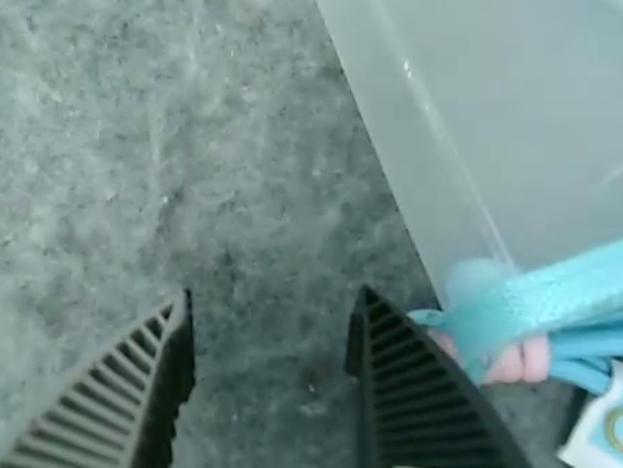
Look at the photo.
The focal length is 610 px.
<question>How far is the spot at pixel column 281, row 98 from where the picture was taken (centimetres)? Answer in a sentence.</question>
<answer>The depth is 15.3 centimetres.</answer>
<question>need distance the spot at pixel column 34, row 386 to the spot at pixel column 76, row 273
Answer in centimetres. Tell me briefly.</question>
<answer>approx 2.7 centimetres</answer>
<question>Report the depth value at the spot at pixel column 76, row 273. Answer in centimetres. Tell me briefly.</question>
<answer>Maybe 14.0 centimetres.</answer>
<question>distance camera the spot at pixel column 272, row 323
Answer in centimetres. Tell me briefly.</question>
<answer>13.7 centimetres from the camera.</answer>
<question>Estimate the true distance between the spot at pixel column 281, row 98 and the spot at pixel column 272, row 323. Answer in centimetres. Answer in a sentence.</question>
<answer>I'd say 5.7 centimetres.</answer>
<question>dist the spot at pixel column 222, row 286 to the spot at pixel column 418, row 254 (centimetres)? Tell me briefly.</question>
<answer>Best guess: 4.6 centimetres.</answer>
